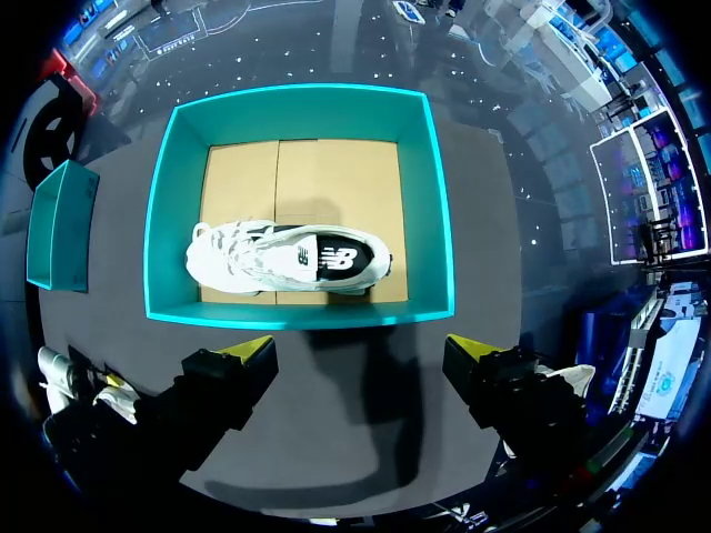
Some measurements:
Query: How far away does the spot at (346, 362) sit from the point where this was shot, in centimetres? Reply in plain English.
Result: The range from the camera to the spot at (346, 362) is 36 cm.
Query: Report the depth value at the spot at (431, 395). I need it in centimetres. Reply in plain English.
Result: Along the camera's viewing axis, the spot at (431, 395) is 37 cm out.
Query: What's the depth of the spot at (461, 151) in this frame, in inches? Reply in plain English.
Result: The estimated depth of the spot at (461, 151) from the camera is 17 in.
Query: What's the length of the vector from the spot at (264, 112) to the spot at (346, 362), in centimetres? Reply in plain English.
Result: The distance of the spot at (264, 112) from the spot at (346, 362) is about 41 cm.
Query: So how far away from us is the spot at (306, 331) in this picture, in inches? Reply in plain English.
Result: Relative to the camera, the spot at (306, 331) sits at a depth of 14 in.
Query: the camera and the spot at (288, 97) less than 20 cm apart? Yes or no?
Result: No
